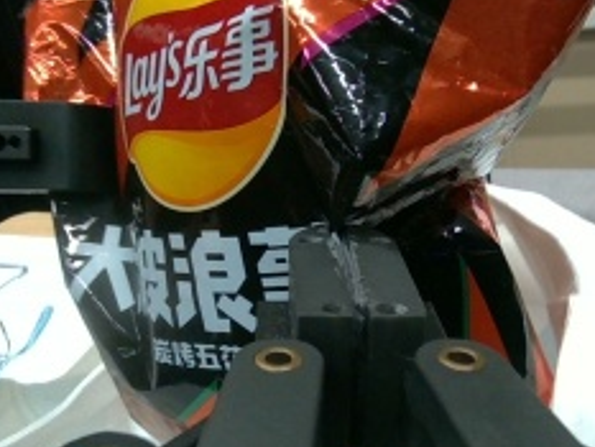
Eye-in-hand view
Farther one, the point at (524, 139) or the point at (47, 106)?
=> I'd go with the point at (524, 139).
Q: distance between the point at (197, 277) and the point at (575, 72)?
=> I'd say 145.4 centimetres.
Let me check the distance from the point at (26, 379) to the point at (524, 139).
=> About 145.6 centimetres apart.
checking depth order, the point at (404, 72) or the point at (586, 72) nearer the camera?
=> The point at (404, 72), I think.
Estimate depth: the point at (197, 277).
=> Depth: 13.0 centimetres.
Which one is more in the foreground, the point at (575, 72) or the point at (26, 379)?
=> The point at (26, 379) is nearer the lens.
